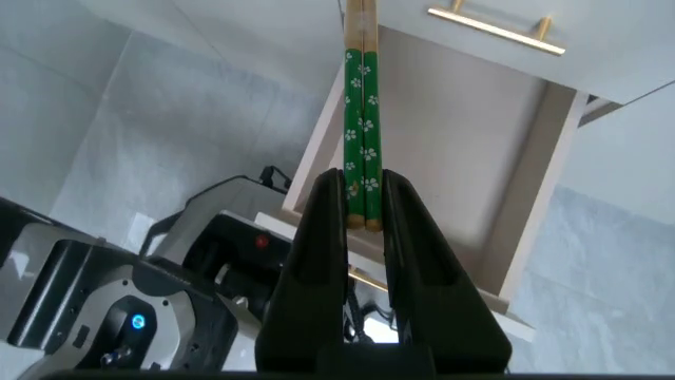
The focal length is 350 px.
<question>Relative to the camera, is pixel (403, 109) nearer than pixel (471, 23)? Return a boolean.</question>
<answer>false</answer>
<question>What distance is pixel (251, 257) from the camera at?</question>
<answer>0.795 m</answer>
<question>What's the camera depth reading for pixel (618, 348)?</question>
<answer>0.935 m</answer>
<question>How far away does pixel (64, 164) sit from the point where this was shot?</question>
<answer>1.121 m</answer>
